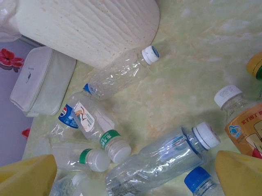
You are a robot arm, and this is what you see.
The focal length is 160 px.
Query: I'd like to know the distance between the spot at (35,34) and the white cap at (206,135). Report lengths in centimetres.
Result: 30.1
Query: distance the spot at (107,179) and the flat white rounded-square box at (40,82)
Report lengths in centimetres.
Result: 36.7
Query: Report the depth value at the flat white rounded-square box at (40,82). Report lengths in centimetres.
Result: 47.5
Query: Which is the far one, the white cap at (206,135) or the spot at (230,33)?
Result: spot at (230,33)
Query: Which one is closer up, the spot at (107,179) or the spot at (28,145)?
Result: spot at (107,179)
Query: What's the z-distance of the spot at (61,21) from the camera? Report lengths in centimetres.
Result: 24.0
